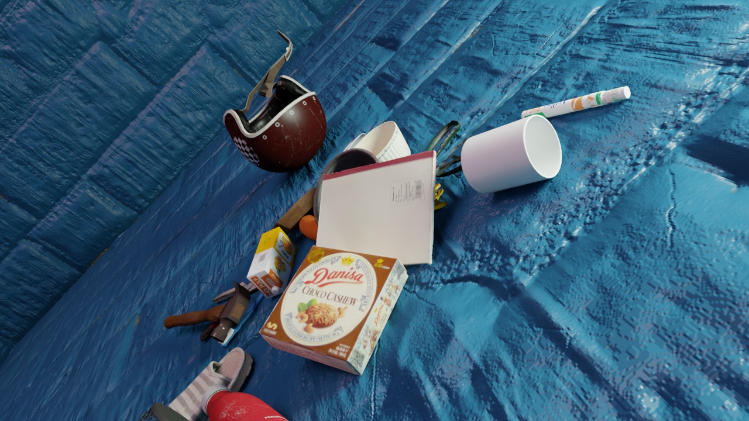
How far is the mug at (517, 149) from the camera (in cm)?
64.7
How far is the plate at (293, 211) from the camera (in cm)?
103.6
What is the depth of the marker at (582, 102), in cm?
66.8
